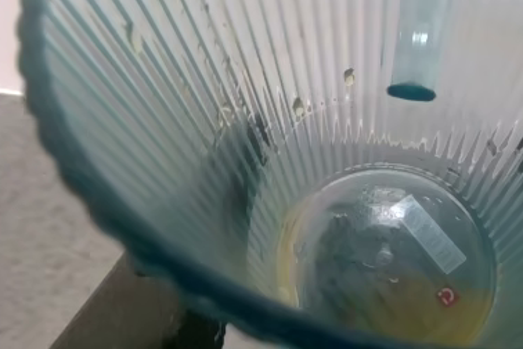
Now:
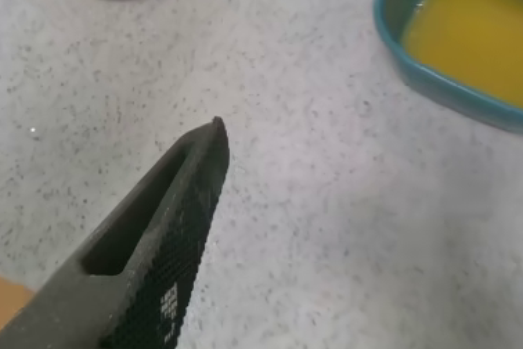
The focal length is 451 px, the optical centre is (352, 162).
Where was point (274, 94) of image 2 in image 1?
out of view
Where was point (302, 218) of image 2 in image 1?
out of view
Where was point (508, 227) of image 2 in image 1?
out of view
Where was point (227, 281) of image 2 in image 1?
out of view
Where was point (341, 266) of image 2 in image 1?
out of view
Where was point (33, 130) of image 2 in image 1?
out of view
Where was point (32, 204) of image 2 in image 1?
out of view
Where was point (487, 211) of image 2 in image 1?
out of view
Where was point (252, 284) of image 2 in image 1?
out of view
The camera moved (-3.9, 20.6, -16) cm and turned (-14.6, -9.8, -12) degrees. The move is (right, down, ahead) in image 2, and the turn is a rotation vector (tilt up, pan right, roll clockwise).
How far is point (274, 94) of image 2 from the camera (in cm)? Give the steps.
Same point in image 1: out of view, so can't triangulate
Depth ≈ 41.7 cm
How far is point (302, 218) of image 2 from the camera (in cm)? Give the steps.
Same point in image 1: out of view, so can't triangulate
Depth ≈ 37.4 cm
